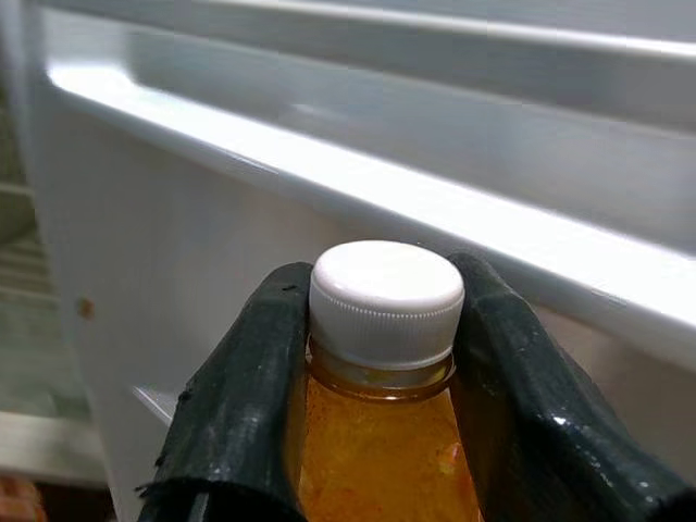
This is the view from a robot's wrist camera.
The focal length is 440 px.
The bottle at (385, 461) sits 8.5 cm from the camera.
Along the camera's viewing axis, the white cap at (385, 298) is 7.1 cm out.
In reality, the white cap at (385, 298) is 2.6 cm wide.
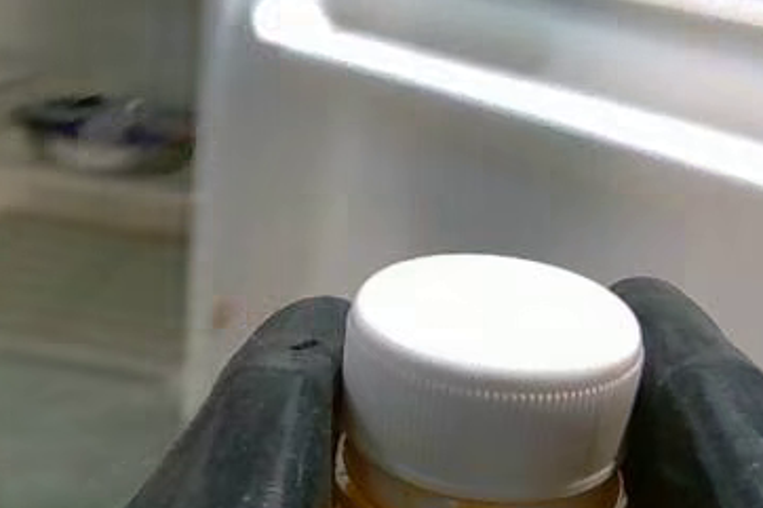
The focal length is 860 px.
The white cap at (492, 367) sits 7.1 cm from the camera.
